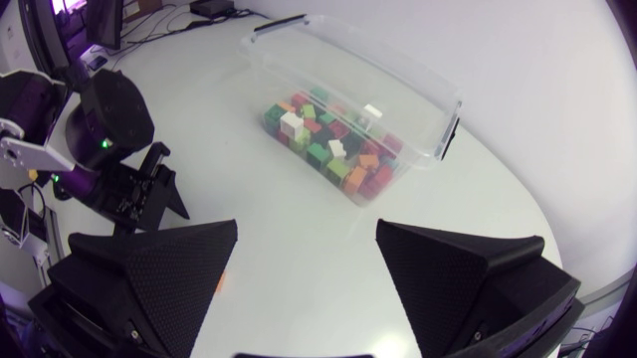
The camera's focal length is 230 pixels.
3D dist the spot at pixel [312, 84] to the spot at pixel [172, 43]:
0.712 m.
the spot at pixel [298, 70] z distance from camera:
0.226 m.
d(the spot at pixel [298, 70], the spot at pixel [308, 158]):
0.162 m.
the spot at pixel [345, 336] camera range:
0.233 m.
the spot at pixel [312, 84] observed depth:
0.218 m.
